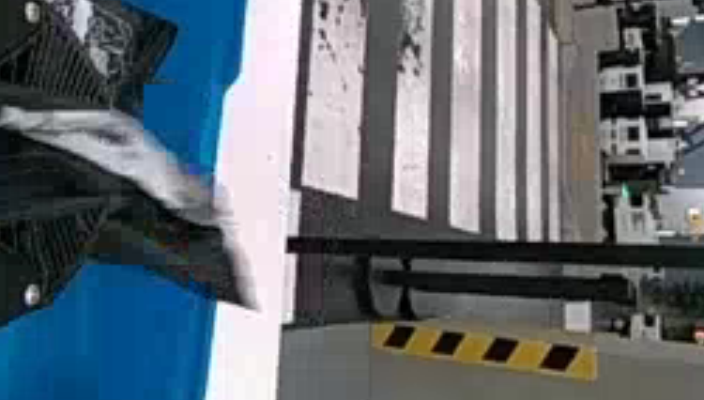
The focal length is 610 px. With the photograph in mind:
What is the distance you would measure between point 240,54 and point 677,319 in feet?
40.664

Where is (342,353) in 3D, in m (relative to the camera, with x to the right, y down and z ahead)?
(-0.041, 0.538, 2.213)

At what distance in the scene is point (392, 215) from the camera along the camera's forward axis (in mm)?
2640

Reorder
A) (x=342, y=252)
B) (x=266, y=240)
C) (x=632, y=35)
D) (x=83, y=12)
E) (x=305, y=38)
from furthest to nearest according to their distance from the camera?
(x=632, y=35)
(x=305, y=38)
(x=342, y=252)
(x=266, y=240)
(x=83, y=12)

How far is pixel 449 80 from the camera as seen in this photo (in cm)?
329.7

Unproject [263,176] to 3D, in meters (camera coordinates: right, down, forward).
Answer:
(-0.074, -0.020, 0.499)

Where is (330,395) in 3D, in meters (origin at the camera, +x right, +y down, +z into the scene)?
(-0.078, 0.664, 2.144)

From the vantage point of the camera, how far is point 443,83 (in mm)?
3236

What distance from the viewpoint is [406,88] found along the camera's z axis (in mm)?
2793

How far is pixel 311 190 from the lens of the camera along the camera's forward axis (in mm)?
2049

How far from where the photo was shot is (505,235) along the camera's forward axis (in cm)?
430.2

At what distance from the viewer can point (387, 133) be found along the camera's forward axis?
102.44 inches

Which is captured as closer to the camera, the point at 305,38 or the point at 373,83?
the point at 305,38

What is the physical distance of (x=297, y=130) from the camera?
6.436 ft

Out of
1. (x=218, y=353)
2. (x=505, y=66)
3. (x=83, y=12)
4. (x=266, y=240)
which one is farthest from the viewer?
(x=505, y=66)

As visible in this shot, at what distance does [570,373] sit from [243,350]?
1.849 m

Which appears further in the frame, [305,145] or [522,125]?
[522,125]

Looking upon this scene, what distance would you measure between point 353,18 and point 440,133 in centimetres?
102.9

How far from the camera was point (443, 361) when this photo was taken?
228.7 centimetres

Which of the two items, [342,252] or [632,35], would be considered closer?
[342,252]

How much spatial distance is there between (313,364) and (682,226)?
35.120 feet

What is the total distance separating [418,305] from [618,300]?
92.6 cm

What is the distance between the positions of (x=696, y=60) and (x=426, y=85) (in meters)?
8.820
